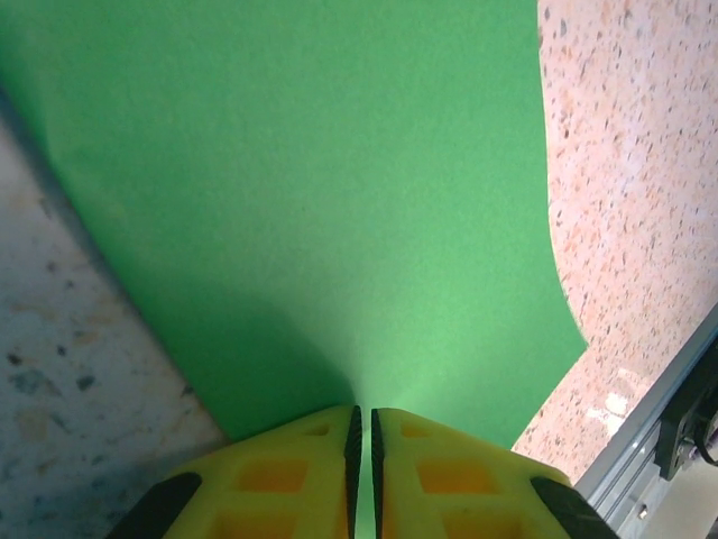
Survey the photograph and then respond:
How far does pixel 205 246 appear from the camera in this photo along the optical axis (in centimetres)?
6.5

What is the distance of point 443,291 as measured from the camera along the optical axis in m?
0.103

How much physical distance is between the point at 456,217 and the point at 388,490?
0.059m

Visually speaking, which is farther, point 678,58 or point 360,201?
point 678,58

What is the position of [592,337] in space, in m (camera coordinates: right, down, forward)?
(0.090, 0.026, 0.167)

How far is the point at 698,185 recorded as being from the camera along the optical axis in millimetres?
195

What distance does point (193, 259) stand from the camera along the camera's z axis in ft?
0.211

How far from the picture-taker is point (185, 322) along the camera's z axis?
6.6 centimetres

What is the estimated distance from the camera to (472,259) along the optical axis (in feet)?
0.349

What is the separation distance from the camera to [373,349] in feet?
0.306

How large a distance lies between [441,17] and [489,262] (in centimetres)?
5.7

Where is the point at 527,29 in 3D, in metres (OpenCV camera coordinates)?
(0.036, -0.051, 0.093)

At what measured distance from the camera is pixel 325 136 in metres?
0.073

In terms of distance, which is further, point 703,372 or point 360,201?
point 703,372

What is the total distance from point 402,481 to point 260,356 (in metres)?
0.031

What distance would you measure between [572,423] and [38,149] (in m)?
0.197

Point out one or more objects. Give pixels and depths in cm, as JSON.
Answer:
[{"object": "ribbed aluminium rail", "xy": [622, 467], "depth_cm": 25.3}]

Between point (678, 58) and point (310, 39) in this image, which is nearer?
point (310, 39)
